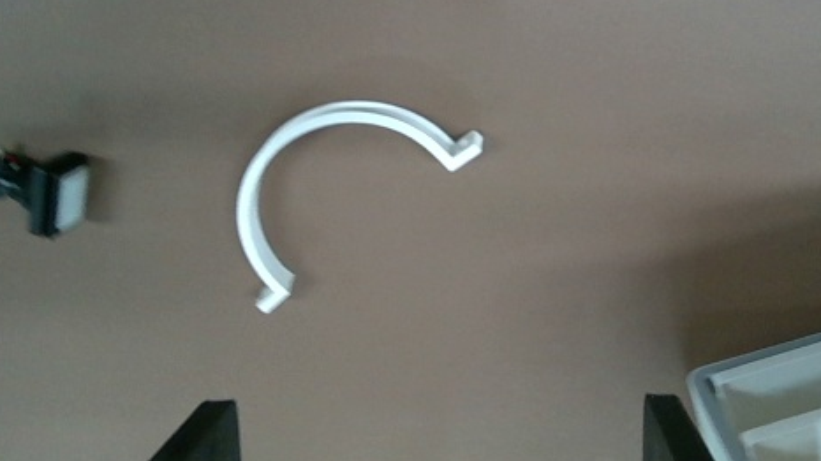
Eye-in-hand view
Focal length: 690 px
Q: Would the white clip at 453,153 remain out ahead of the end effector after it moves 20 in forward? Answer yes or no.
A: No
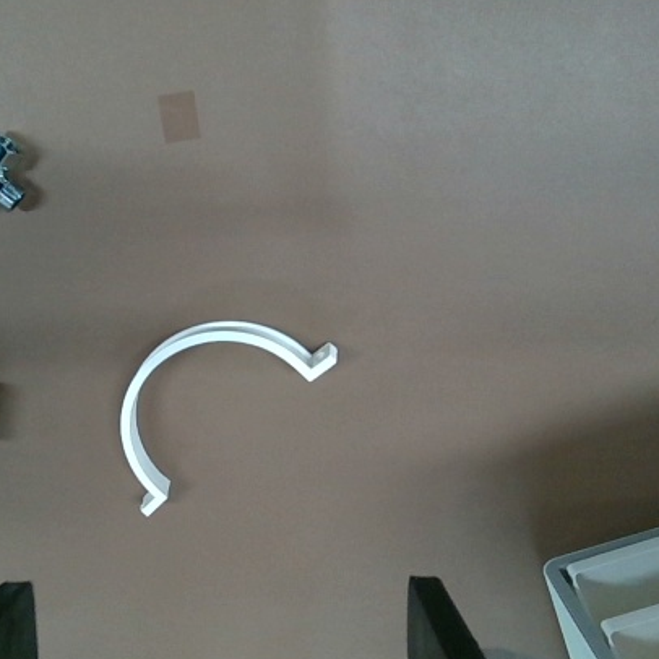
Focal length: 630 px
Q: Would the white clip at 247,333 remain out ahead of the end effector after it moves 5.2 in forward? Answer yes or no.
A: Yes
